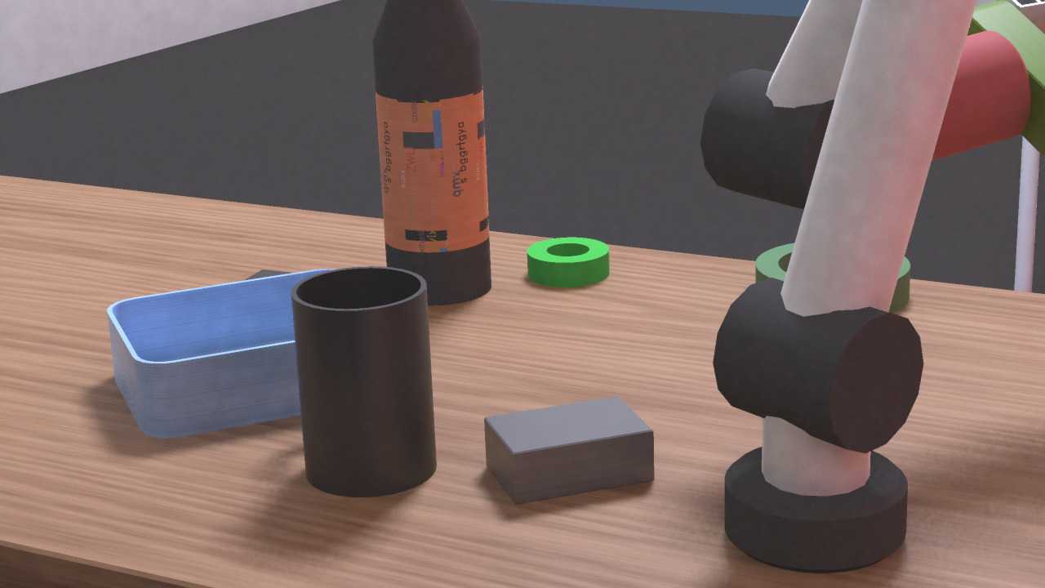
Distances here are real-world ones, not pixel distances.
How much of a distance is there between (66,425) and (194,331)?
127 mm

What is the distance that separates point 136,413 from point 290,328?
0.157m

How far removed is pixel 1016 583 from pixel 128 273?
762 millimetres

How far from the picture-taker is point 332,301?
105.7 cm

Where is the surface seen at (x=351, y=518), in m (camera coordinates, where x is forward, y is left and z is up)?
(1.000, 0.093, -0.122)

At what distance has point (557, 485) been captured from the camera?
3.321ft

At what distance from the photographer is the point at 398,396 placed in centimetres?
101.1

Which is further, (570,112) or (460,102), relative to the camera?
(570,112)

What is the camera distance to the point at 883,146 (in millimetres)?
896

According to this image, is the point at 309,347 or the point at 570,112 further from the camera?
the point at 570,112

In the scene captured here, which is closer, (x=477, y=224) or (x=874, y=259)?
(x=874, y=259)

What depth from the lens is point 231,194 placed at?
4133 mm

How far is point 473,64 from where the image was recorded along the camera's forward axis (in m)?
1.283

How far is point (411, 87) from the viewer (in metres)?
1.270

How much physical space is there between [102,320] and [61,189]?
1.211 ft

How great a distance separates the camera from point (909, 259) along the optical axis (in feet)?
11.594

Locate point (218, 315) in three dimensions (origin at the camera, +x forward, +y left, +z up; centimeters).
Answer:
(123.5, 20.3, -1.4)

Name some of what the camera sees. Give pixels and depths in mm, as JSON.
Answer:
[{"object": "mug", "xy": [365, 380], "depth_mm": 1002}]
